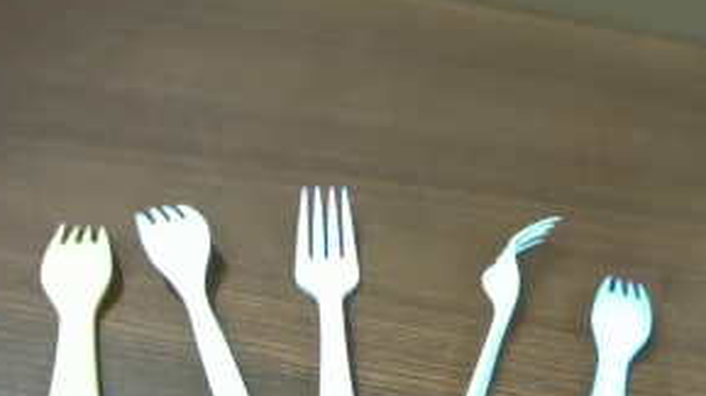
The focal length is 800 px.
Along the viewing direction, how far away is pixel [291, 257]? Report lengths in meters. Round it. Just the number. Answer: 0.36
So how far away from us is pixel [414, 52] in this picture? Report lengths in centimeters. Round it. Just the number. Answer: 53
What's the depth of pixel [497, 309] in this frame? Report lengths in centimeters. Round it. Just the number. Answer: 34
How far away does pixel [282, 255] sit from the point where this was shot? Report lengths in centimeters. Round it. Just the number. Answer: 36
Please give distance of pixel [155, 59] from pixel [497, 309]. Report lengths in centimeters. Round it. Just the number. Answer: 27
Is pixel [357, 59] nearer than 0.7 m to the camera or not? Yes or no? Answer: yes
